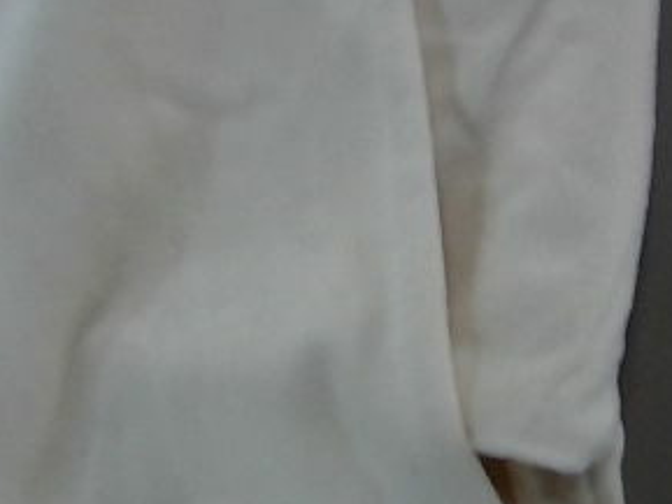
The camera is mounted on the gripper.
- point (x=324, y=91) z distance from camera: 17 cm.
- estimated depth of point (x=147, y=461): 19 cm.
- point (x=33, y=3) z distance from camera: 18 cm.
